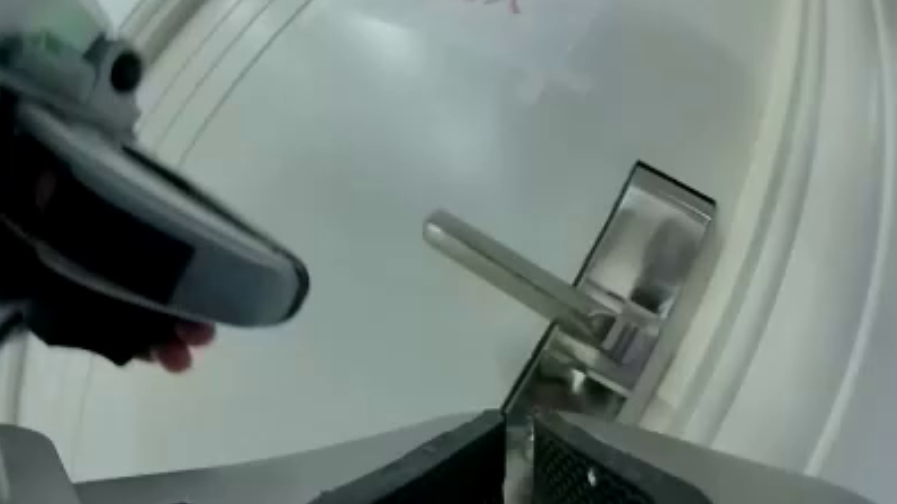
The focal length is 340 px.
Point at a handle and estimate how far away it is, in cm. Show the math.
Position in the image: (457, 239)
Opposite edges: (426, 220), (607, 332)
Size in pixels = sqrt((607 - 426)^2 + (332 - 220)^2) = 213 px
Physical size ≈ 11.2 cm
Distance = focal length * physical size / size in pixels = 340 * 11.2 / 213 = 17.9 cm
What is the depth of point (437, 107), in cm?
27.5
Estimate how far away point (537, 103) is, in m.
0.268
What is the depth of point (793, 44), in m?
0.236
